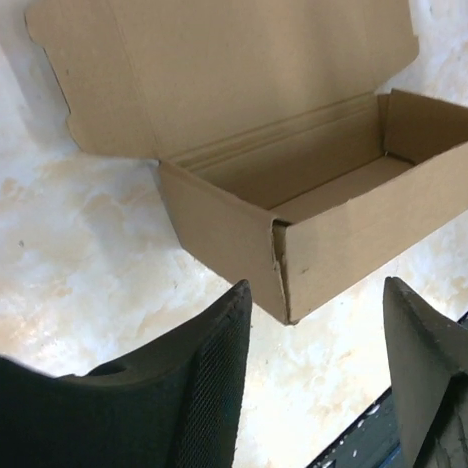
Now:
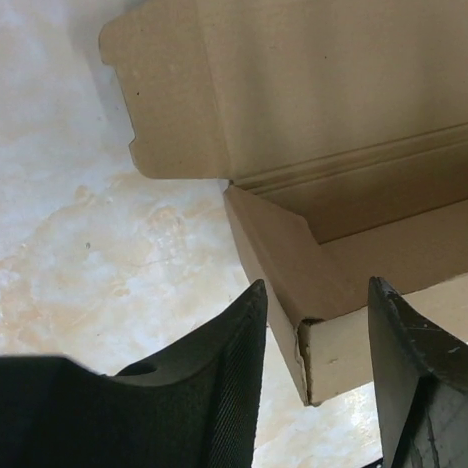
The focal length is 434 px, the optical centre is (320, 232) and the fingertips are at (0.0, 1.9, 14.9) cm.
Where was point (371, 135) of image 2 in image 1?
[274, 113]
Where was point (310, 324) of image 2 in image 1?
[285, 226]
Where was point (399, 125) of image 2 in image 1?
[296, 103]
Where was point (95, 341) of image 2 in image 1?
[39, 353]
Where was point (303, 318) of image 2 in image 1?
[274, 220]
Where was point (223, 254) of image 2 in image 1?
[162, 239]
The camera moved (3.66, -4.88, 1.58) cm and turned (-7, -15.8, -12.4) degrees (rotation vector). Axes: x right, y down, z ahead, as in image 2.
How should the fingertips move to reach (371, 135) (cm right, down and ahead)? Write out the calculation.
In image 1: (274, 113)
Lens distortion: small
Without the rotation = (274, 113) rotated by (7, 15.8, 12.4) degrees = (429, 57)
Disparity in y = 57 - 135 = -78 px
Pixels from centre = 57 - 232 = -175 px
Depth = (focal length * move down - pixels from centre * move ahead) / disparity = (434 * (-4.88) - (-175) * 1.58) / (-78) = (-2117.92 - (-276.5)) / (-78) = -1841.42 / (-78) = 23.6 cm
Right of the camera = (x - centre x) * depth / focal length = (371 - 320) * 23.6 / 434 = 2.8 cm
Down from the camera = (y - centre y) * depth / focal length = (135 - 232) * 23.6 / 434 = -5.3 cm
From the fingertips = (right, down, depth) - fingertips = (2.8, -5.3, 23.6) - (0.0, 1.9, 14.9) = (2.8, -7.2, 8.7) cm
Would closing now pinch that exact spot? no
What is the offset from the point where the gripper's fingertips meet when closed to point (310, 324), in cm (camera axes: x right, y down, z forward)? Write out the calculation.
In image 1: (285, 226)
Lens distortion: small
Without the rotation = (285, 226) rotated by (7, 15.8, 12.4) degrees = (413, 178)
Disparity in y = 178 - 324 = -146 px
Pixels from centre = 178 - 232 = -54 px
Depth = (focal length * move down - pixels from centre * move ahead) / disparity = (434 * (-4.88) - (-54) * 1.58) / (-146) = (-2117.92 - (-85.32)) / (-146) = -2032.6 / (-146) = 13.9 cm
Right of the camera = (x - centre x) * depth / focal length = (310 - 320) * 13.9 / 434 = -0.3 cm
Down from the camera = (y - centre y) * depth / focal length = (324 - 232) * 13.9 / 434 = 2.9 cm
From the fingertips = (right, down, depth) - fingertips = (-0.3, 2.9, 13.9) - (0.0, 1.9, 14.9) = (-0.3, 1.0, -1.0) cm
Would closing now pinch that exact spot? yes
